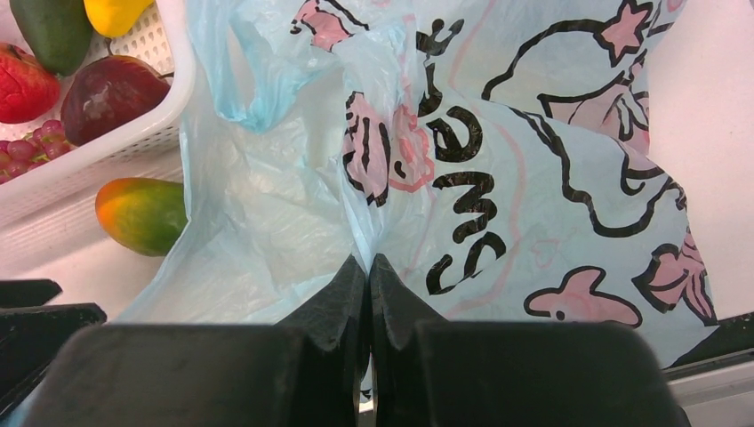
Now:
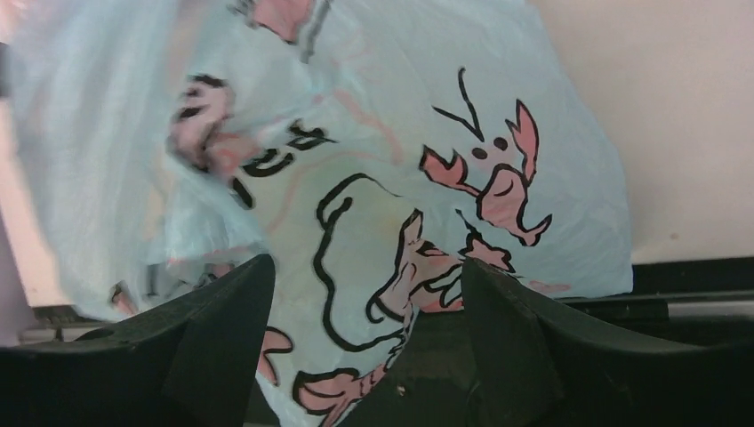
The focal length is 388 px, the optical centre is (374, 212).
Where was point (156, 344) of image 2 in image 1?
on the gripper
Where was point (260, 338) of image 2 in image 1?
on the gripper
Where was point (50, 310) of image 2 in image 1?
out of view
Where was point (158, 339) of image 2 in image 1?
on the gripper
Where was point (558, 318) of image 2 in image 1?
on the gripper
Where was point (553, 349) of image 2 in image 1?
on the gripper
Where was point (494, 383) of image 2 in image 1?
on the gripper
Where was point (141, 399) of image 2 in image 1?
on the gripper
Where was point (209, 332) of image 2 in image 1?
on the gripper
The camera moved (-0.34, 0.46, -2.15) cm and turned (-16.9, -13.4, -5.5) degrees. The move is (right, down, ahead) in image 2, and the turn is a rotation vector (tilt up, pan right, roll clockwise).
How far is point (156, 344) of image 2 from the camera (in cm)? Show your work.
In image 1: it moves with the camera, so can't triangulate
Depth ≈ 6.7 cm
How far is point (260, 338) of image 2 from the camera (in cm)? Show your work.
In image 1: it moves with the camera, so can't triangulate
Depth ≈ 12.7 cm
